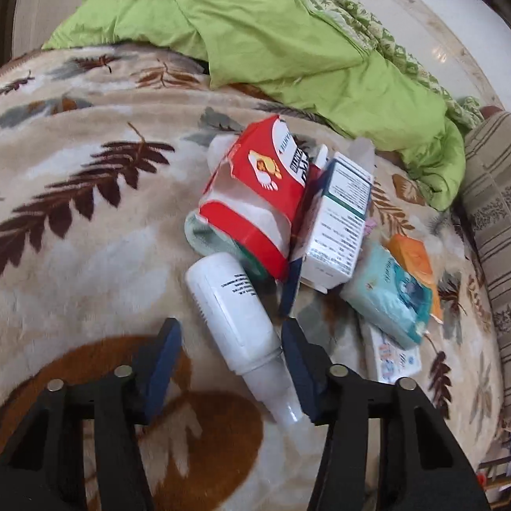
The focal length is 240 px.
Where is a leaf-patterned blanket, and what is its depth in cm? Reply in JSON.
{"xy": [55, 243], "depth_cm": 11.6}
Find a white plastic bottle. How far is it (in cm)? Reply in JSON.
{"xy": [232, 318], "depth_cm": 10.7}
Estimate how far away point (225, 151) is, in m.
0.143
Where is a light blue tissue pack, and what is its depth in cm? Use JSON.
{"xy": [390, 294], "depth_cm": 13.4}
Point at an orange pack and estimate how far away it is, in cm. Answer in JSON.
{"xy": [415, 255], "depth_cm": 20.2}
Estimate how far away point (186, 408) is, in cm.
10.0
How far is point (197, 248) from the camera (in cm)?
15.0
